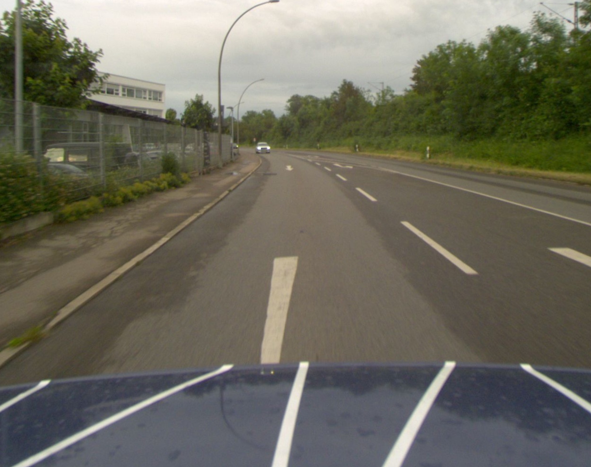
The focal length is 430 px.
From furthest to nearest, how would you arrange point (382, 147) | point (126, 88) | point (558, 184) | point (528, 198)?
point (126, 88) > point (382, 147) > point (558, 184) > point (528, 198)

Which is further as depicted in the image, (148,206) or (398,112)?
(398,112)

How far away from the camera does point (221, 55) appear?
78.2 feet

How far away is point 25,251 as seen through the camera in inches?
262

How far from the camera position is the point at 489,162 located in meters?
21.9

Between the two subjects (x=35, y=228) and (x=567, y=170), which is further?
(x=567, y=170)

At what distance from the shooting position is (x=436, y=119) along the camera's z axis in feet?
108

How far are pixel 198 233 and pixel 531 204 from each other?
7.67 meters

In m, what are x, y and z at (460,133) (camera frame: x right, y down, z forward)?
(10.50, -6.33, 26.32)

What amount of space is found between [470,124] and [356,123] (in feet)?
107

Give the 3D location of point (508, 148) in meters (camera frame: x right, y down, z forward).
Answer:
(10.69, -4.25, 20.93)

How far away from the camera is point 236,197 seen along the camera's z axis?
1358 cm

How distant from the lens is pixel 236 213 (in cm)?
1048

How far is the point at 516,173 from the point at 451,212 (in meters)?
9.33

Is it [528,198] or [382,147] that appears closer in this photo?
[528,198]

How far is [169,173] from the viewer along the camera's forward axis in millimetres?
14583

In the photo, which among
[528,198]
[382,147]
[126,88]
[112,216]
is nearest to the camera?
[112,216]

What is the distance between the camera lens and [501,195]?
460 inches

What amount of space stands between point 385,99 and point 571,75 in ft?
116

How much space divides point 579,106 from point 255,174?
14.8m

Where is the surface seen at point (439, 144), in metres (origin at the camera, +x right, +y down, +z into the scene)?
(10.42, -6.45, 30.07)

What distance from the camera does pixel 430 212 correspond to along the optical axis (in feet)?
30.6

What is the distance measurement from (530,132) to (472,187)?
353 inches
